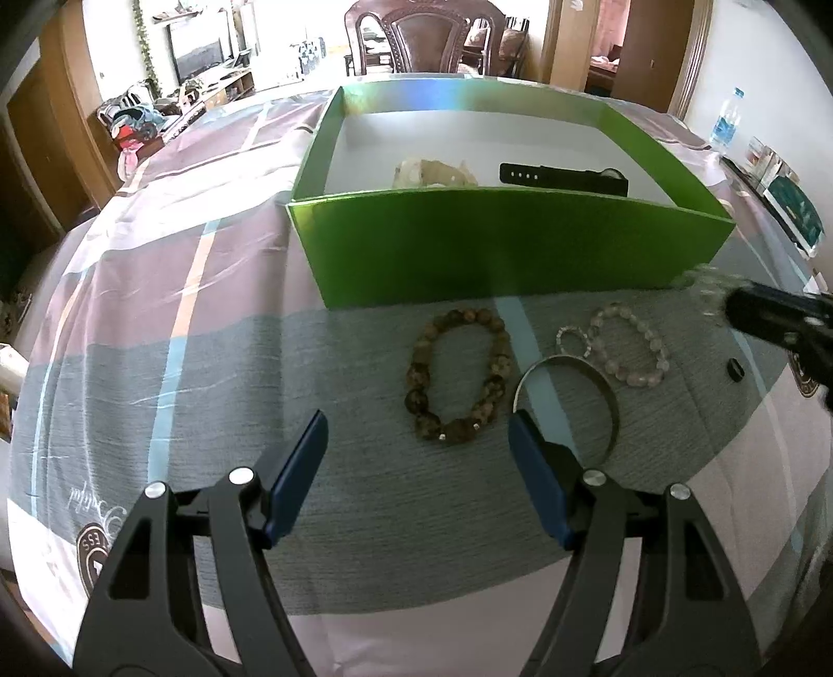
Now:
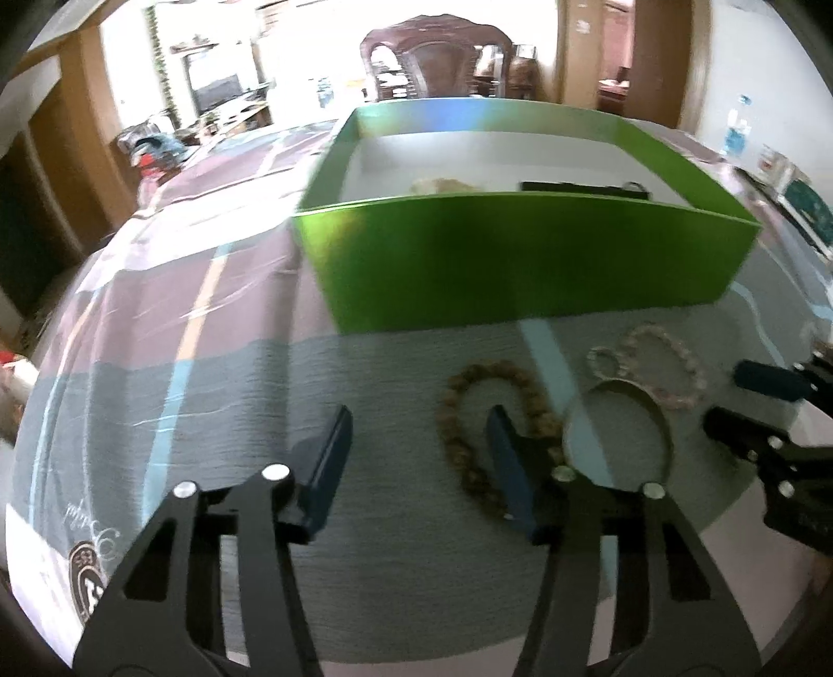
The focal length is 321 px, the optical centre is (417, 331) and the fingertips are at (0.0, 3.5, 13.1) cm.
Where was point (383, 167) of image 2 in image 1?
[368, 144]
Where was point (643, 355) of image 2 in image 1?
[608, 335]
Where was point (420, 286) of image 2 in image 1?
[404, 267]
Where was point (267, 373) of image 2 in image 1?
[260, 347]
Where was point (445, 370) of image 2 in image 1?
[426, 342]
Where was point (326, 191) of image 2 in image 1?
[315, 177]
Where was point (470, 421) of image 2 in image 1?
[448, 389]
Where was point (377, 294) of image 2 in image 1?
[363, 273]
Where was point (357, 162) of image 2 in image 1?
[343, 139]
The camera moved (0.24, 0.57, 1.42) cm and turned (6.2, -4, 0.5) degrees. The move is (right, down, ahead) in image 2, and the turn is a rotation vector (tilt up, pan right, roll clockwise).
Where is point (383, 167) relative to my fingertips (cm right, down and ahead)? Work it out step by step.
In image 1: (368, 144)
Lens distortion: too large to triangulate
Estimated depth ≈ 27.8 cm
Right of the camera ≈ -3.2 cm
Down from the camera ≈ -15.7 cm
From the fingertips = (right, down, depth) - fingertips = (-3.2, -15.7, 27.8) - (0.0, 3.5, 13.1) = (-3.2, -19.2, 14.7) cm
Would the fingertips close on that exact spot? no
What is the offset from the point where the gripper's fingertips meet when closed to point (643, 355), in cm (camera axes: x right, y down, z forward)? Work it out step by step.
In image 1: (608, 335)
Lens distortion: too large to triangulate
Estimated depth ≈ 14.2 cm
Right of the camera ≈ 12.2 cm
Down from the camera ≈ 1.3 cm
From the fingertips = (right, down, depth) - fingertips = (12.2, 1.3, 14.2) - (0.0, 3.5, 13.1) = (12.2, -2.2, 1.1) cm
Would the fingertips close on that exact spot? no
